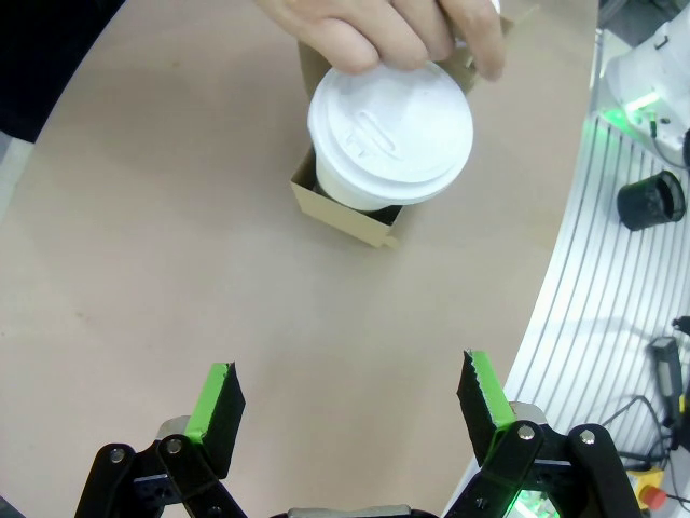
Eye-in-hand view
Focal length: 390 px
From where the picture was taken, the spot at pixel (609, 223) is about 22.9 in away.
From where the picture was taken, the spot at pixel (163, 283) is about 14.0 in away.
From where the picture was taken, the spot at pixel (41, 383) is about 13.1 in away.
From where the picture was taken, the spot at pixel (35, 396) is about 13.0 in away.
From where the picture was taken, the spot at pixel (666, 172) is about 19.5 in away.
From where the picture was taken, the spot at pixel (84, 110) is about 14.1 in away.
